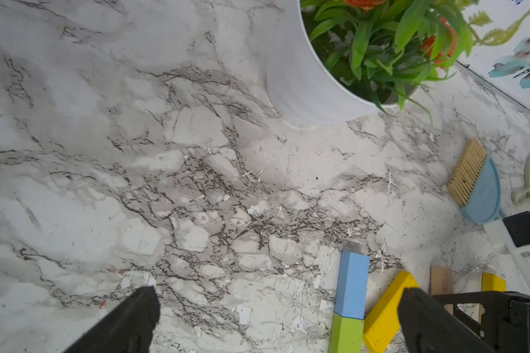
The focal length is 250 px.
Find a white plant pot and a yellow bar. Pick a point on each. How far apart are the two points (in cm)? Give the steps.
White plant pot: at (312, 101), depth ~ 21.4 cm
Yellow bar: at (383, 318), depth ~ 28.2 cm
Difference across the image ~ 23.0 cm
Depth difference = 28.2 - 21.4 = 6.8 cm
Total distance = sqrt(difference across the image**2 + depth difference**2) = sqrt(23.0**2 + 6.8**2) = 24.0 cm
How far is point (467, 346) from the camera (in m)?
0.065
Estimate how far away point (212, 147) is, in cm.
25.4
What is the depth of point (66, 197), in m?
0.202
